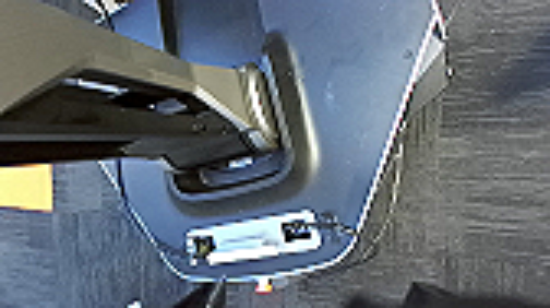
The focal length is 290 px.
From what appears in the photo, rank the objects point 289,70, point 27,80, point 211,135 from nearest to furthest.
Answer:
point 27,80
point 211,135
point 289,70

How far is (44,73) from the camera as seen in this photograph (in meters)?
0.158

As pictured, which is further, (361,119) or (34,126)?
(361,119)

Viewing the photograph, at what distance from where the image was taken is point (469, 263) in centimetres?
56.2

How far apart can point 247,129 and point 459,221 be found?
486 mm

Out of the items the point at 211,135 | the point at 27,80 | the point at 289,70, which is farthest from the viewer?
the point at 289,70

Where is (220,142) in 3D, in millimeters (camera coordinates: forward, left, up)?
(404, 65, 20)

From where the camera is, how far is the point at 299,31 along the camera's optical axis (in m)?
0.446

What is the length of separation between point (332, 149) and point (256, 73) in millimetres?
154

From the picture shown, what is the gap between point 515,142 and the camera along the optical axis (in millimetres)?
534

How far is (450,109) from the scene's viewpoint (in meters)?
0.578

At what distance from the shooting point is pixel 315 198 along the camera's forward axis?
42.5 centimetres

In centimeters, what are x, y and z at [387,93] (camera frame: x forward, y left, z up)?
(39.8, -16.8, 8.8)

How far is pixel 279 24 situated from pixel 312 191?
0.271m

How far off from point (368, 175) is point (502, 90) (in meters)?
0.371

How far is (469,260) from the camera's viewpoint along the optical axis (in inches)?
22.11

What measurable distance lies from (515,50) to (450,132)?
18.5 centimetres

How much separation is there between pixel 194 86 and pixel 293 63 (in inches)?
7.95

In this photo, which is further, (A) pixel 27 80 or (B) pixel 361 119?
(B) pixel 361 119

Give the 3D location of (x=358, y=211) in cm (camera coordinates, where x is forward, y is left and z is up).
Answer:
(40.4, -12.9, -7.7)

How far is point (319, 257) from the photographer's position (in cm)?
42.3

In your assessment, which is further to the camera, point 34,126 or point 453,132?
point 453,132

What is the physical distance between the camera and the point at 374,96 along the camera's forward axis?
1.323 ft
